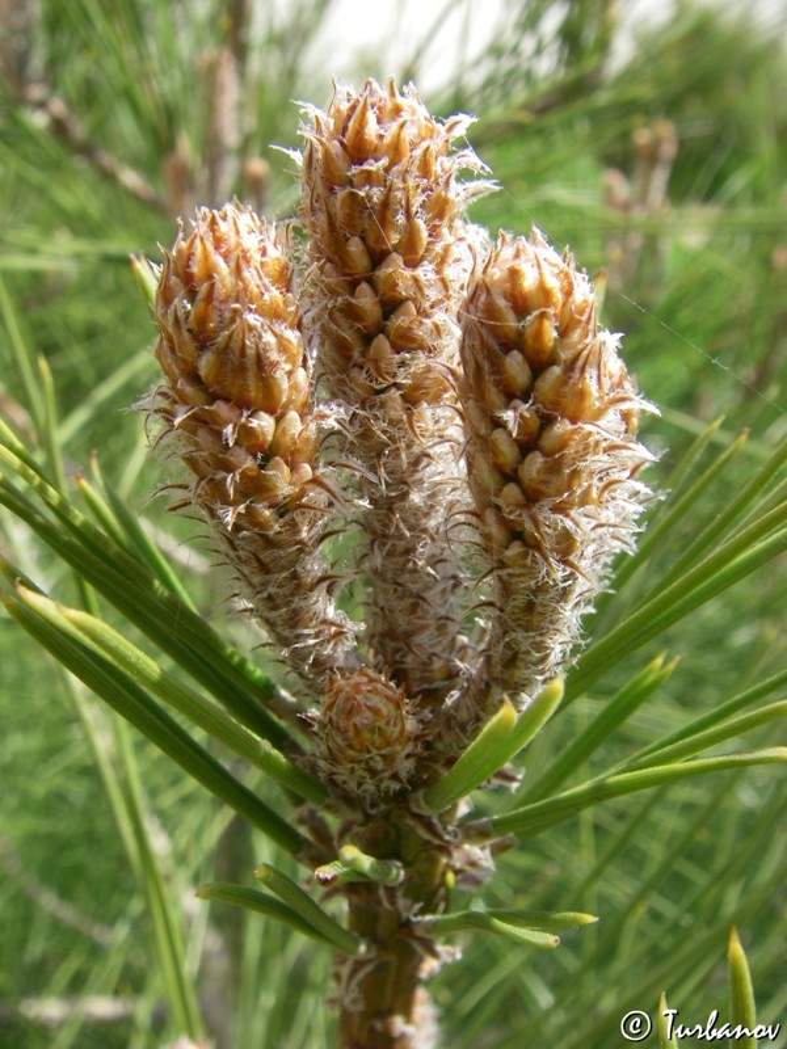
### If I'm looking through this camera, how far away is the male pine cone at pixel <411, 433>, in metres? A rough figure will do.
0.12 metres

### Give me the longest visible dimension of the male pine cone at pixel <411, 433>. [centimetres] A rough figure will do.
5 centimetres

